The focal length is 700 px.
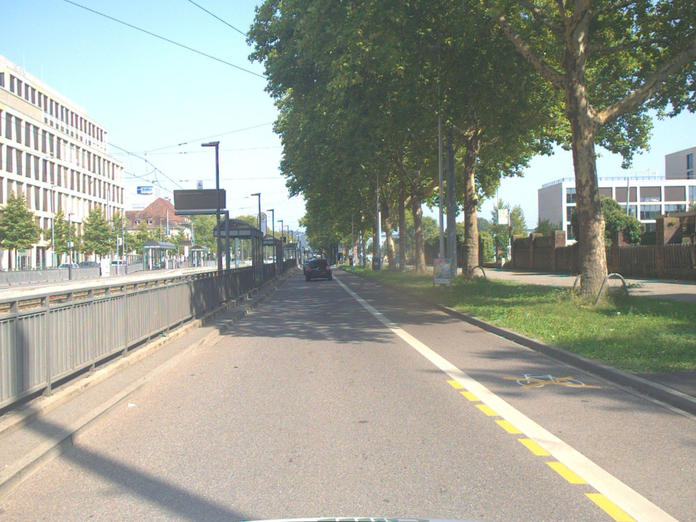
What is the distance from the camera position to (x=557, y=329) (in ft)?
41.8

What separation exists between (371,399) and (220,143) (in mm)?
14696

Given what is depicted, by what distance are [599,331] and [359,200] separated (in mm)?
63434

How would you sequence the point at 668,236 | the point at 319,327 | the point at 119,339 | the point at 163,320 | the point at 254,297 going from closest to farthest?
1. the point at 119,339
2. the point at 163,320
3. the point at 319,327
4. the point at 254,297
5. the point at 668,236

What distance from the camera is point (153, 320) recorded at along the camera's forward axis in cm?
1129

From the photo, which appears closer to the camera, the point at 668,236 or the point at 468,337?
the point at 468,337

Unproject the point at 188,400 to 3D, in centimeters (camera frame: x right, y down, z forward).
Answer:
(-175, 147, 770)

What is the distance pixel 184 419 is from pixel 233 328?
9.88 metres

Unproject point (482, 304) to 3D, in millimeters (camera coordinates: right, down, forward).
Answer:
(3824, 1190, 20053)

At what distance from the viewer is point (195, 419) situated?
6833 millimetres

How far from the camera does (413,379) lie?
30.0 ft

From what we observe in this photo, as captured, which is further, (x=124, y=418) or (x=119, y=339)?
(x=119, y=339)

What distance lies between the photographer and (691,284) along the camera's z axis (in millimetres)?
25398

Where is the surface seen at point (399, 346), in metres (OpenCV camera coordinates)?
(0.91, 1.43, 12.36)

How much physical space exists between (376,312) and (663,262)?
17780 mm

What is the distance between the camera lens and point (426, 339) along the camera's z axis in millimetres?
13317

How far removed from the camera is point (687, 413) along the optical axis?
7.18 meters

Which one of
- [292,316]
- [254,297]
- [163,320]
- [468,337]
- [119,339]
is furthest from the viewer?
[254,297]

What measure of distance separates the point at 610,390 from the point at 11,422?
21.1 ft

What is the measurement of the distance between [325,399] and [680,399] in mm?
3816

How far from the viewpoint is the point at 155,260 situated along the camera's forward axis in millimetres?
78247

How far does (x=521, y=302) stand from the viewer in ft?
63.7

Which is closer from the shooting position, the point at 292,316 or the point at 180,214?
the point at 292,316
